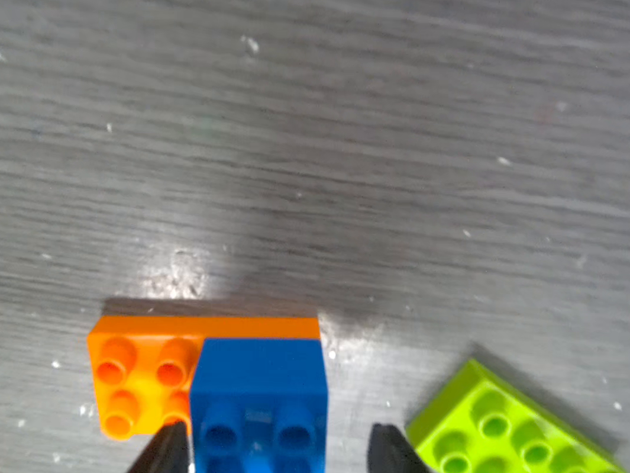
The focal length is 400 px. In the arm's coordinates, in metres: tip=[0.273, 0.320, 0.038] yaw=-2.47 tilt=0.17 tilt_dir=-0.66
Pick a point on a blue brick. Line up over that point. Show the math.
Blue brick: at (261, 412)
Where the gripper would land: (292, 443)
Error right in the picture: about -0.006 m
Error up in the picture: about 0.013 m
Picture right, in the arm's axes = (cos(yaw), sin(yaw)) = (cos(-2.47), sin(-2.47)) = (-0.783, -0.622)
Picture up, in the arm's axes = (-sin(yaw), cos(yaw)) = (0.622, -0.783)
Move = error right * picture right + error up * picture up = -0.006 * (-0.783, -0.622) + 0.013 * (0.622, -0.783) = (0.013, -0.006) m
Target = tip + move = (0.273, 0.320) + (0.013, -0.006) = (0.286, 0.314) m
Length of the move = sqrt(0.013^2 + (-0.006)^2) = 0.014 m
Lined up already (within 0.02 m)? 0.014 < 0.02, so yes
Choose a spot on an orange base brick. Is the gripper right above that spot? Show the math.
Orange base brick: at (138, 381)
Where the gripper would land: (292, 443)
Error right in the picture: about -0.043 m
Error up in the picture: about 0.004 m
Picture right, in the arm's axes = (cos(yaw), sin(yaw)) = (cos(-2.47), sin(-2.47)) = (-0.783, -0.622)
Picture up, in the arm's axes = (-sin(yaw), cos(yaw)) = (0.622, -0.783)
Move = error right * picture right + error up * picture up = -0.043 * (-0.783, -0.622) + 0.004 * (0.622, -0.783) = (0.036, 0.024) m
Target = tip + move = (0.273, 0.320) + (0.036, 0.024) = (0.309, 0.344) m
Length of the move = sqrt(0.036^2 + 0.024^2) = 0.043 m
Lined up (within 0.02 m)? 0.043 >= 0.02, so no
